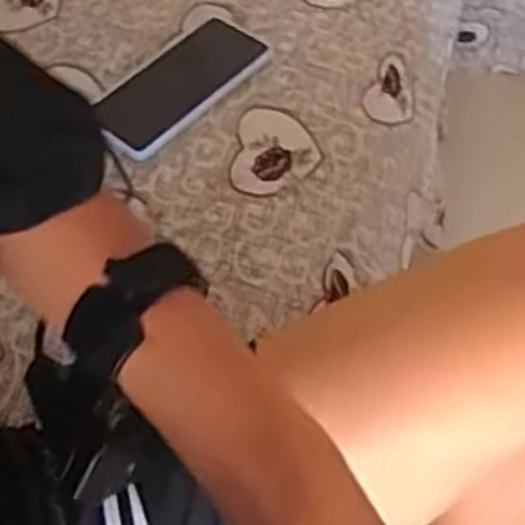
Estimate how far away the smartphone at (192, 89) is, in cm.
75.1
